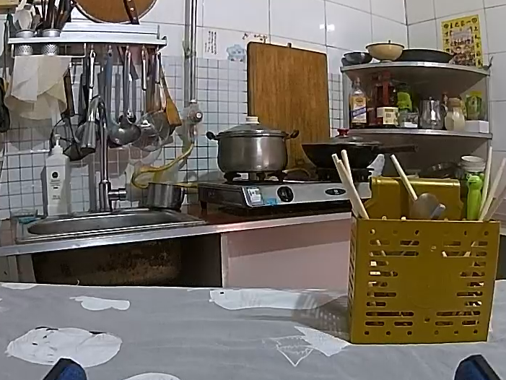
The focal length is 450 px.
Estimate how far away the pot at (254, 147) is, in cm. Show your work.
Real size ≈ 25.9 cm
Edge pixels: (217, 159), (290, 140)
Apparent size = sqrt((290 - 217)^2 + (159 - 140)^2) = 75 px
Distance from the camera = focal length * real size / apparent size = 450 * 25.9 / 75 = 155.4 cm
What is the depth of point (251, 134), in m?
1.46
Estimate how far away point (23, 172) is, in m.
1.43
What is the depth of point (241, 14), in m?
1.78
